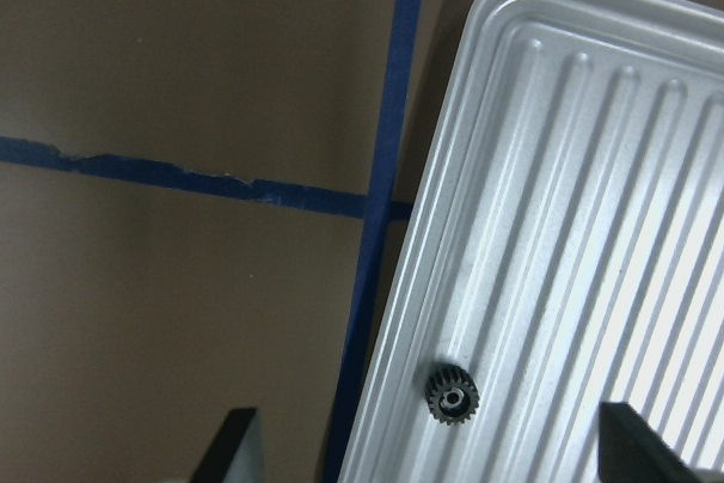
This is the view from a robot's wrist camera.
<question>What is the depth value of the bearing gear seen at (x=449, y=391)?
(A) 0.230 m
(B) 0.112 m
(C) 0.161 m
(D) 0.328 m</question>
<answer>A</answer>
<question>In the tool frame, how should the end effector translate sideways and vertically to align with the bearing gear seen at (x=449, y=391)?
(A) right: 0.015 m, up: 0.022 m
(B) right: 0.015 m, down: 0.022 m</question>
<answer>B</answer>
